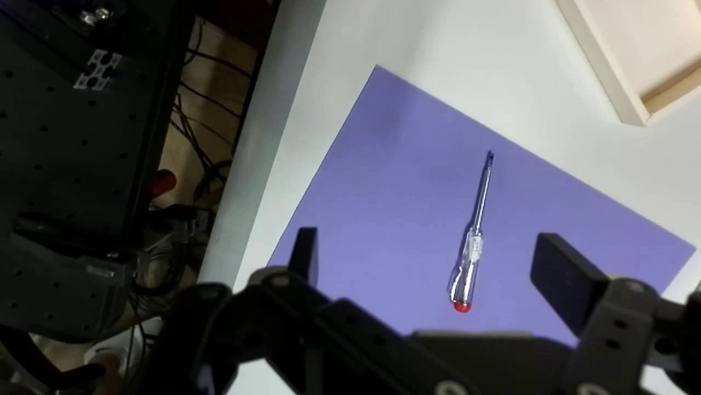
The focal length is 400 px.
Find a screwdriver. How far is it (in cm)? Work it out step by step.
Pixel: (472, 247)
Endpoints: (457, 310), (488, 150)
Size in the image = sqrt((488 - 457)**2 + (310 - 150)**2) = 163 px
Real size ~ 14.3 cm
Distance from the camera = focal length * real size / size in the image = 400 * 14.3 / 163 = 35.1 cm
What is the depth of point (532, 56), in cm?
32.1
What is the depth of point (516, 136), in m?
0.336
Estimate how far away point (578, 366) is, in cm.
7.6
